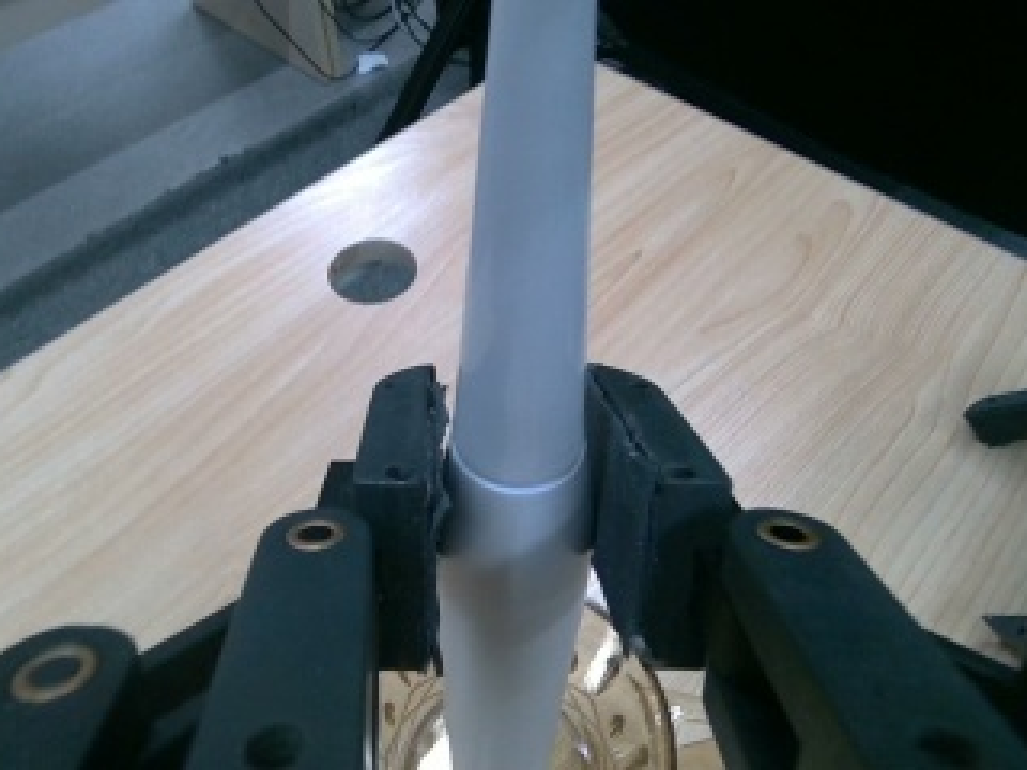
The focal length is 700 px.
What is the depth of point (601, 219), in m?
0.403
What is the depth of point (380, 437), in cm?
8.7
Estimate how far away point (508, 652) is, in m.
0.107
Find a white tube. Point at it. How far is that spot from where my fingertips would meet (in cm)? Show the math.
Where the fingertips would meet: at (499, 431), depth ≈ 11.4 cm
White tube: at (511, 566), depth ≈ 9.4 cm
Ahead = object depth - fingertip depth = 9.4 - 11.4 = -2.0 cm
Right of the fingertips ≈ 0.0 cm
Down from the fingertips ≈ 1.7 cm
Total distance = √(ahead² + right² + down²) = √((-2.0)² + 0.0² + 1.7²) = 2.6 cm
